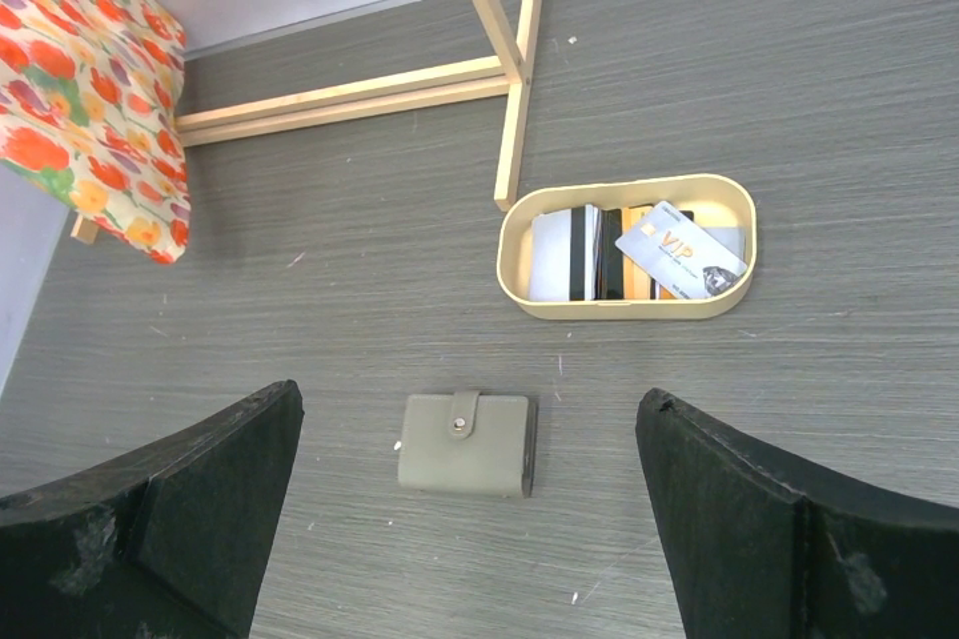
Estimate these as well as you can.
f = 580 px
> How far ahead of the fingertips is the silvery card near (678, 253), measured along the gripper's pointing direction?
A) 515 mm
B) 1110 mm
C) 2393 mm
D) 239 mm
D) 239 mm
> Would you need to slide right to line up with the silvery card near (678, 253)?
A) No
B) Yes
B) Yes
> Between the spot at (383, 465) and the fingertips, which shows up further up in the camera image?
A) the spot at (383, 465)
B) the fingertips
B) the fingertips
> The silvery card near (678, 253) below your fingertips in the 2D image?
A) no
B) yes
A) no
